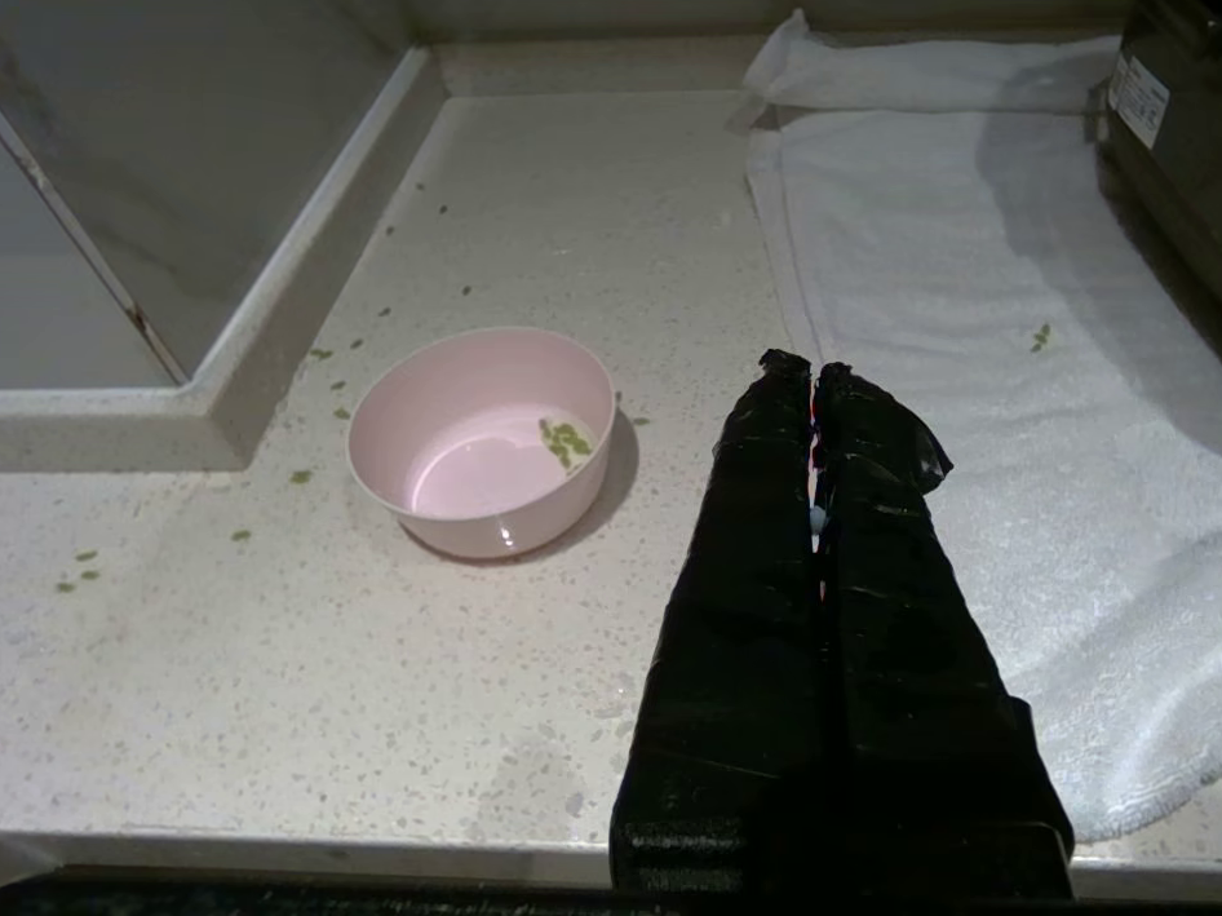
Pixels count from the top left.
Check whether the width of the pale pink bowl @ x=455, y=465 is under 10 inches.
Yes
